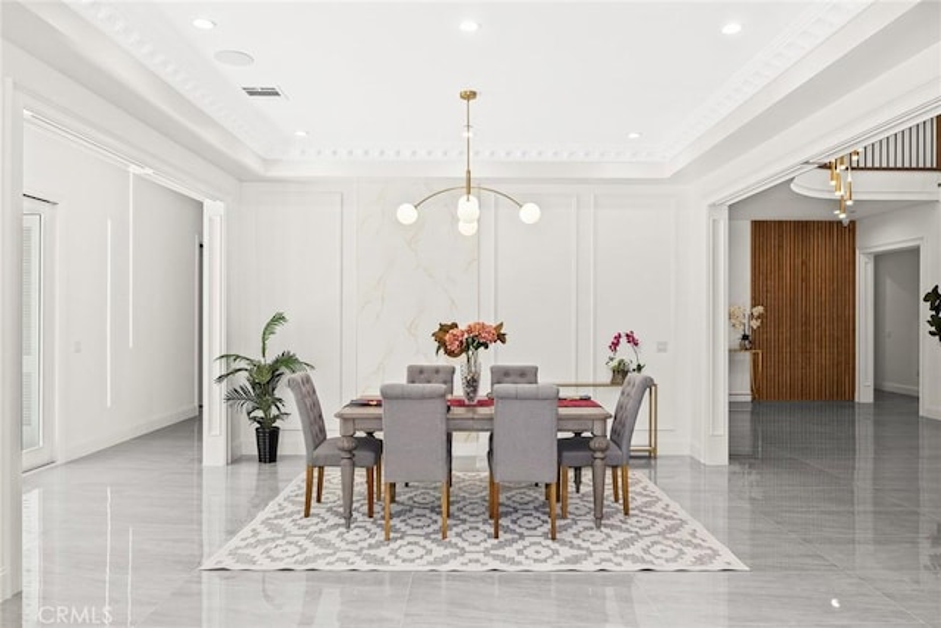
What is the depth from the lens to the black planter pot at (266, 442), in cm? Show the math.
Edges: (267, 427), (267, 463)
Physical size across the line of sight ~ 34.5 cm
Size in pixels = 463 - 427 = 36 px
Focal length ~ 700 px
Distance = focal length * physical size / size in pixels = 700 * 34.5 / 36 = 670.8 cm
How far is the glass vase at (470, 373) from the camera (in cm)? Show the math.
Edges: (470, 350), (470, 402)
Physical size across the line of sight ~ 36.6 cm
Size in pixels = 402 - 350 = 52 px
Distance = focal length * physical size / size in pixels = 700 * 36.6 / 52 = 492.7 cm
